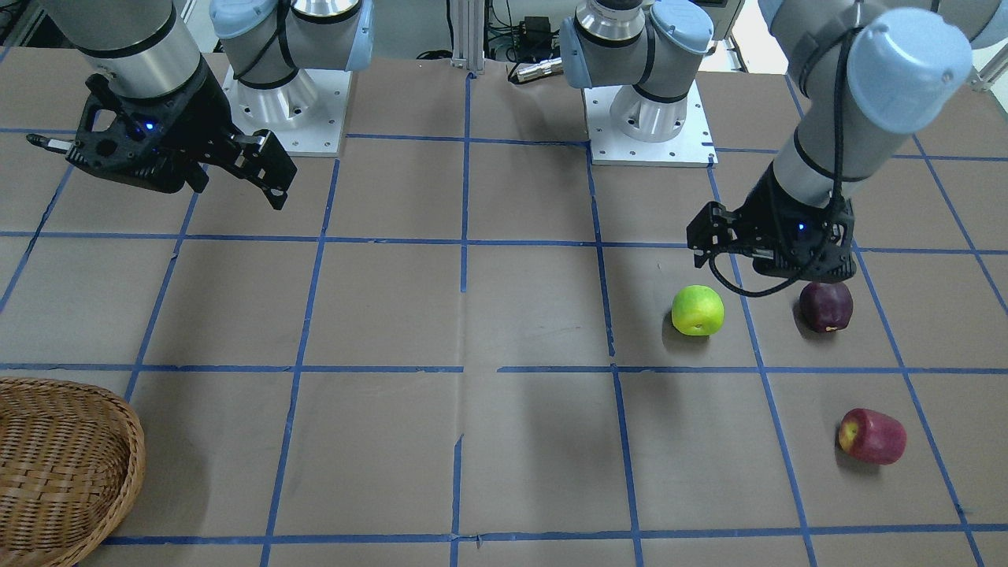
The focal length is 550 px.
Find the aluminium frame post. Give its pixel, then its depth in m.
(468, 14), 1.090 m
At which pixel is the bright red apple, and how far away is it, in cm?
(871, 435), 76.2 cm
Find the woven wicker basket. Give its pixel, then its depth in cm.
(73, 456), 74.3 cm
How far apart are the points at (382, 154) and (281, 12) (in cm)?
28.2
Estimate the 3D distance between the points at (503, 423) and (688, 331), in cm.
33.3
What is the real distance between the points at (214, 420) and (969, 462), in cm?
111.6
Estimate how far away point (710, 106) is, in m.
1.164
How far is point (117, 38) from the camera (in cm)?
37.9
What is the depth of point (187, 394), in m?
0.810
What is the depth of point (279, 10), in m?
0.902
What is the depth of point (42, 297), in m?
0.878
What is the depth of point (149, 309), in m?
0.872
